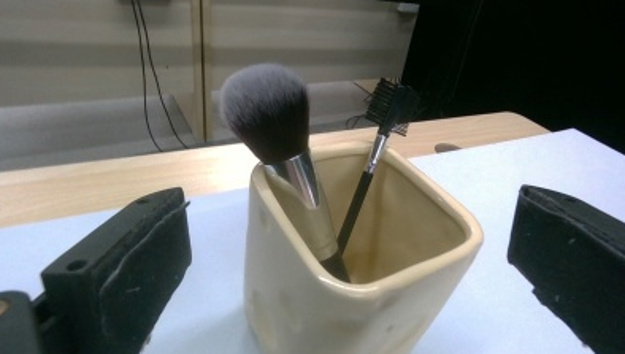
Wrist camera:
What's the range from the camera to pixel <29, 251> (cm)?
The camera is separated from pixel <29, 251> by 22.0cm.
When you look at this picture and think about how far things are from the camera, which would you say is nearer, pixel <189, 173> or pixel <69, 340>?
Checking pixel <189, 173> against pixel <69, 340>, the one with less depth is pixel <69, 340>.
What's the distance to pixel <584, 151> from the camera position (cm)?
The camera is separated from pixel <584, 151> by 48.3cm.
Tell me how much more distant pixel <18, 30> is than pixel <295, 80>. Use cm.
The distance from the camera to pixel <18, 30> exceeds that to pixel <295, 80> by 83.1cm.
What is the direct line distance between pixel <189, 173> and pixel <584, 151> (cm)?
A straight line from pixel <189, 173> to pixel <584, 151> would be 52.9cm long.
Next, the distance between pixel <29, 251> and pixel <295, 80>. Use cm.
A straight line from pixel <29, 251> to pixel <295, 80> would be 21.4cm long.
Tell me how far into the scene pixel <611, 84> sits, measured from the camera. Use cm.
Relative to the camera, pixel <611, 84> sits at a depth of 88.8cm.
